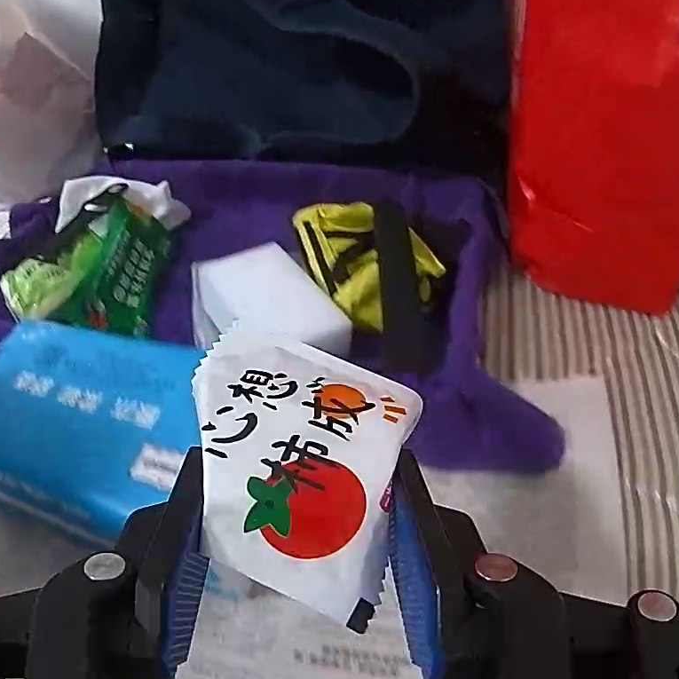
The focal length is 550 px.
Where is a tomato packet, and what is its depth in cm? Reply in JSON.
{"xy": [301, 431], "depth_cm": 11.7}
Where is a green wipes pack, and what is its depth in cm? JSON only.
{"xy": [94, 275], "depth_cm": 31.4}
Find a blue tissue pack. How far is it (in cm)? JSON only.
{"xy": [75, 427], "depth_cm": 20.1}
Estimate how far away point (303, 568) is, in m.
0.09
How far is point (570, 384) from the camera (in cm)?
25.5
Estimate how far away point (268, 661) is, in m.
0.18
